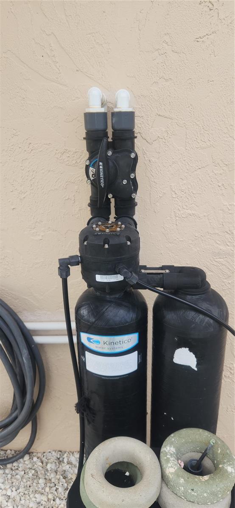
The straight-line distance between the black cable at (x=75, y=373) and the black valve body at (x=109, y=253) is forty-two centimetres.
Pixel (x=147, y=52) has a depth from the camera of one hundred twenty-seven centimetres.
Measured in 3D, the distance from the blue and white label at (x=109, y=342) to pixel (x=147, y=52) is eighty-six centimetres.
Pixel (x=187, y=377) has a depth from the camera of one hundred twenty-three centimetres.
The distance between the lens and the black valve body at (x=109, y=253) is one hundred eleven centimetres.
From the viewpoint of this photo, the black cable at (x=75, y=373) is one hundred twenty-nine centimetres away.
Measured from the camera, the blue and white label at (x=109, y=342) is one hundred twenty centimetres away.
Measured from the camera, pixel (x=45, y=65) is one hundred thirty centimetres away.
